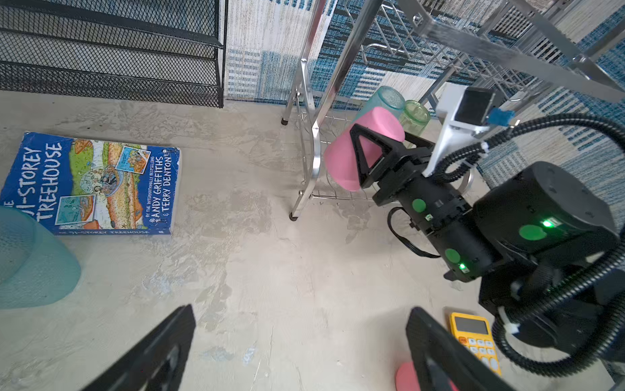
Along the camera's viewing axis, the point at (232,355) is 298 mm out.
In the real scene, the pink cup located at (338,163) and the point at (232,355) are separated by 286 mm, point to point.
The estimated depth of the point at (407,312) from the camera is 421 mm.
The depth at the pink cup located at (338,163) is 339 mm.
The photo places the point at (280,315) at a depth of 341 mm.
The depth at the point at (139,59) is 378 mm.
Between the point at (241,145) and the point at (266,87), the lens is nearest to the point at (241,145).
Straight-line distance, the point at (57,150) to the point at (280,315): 392 mm.
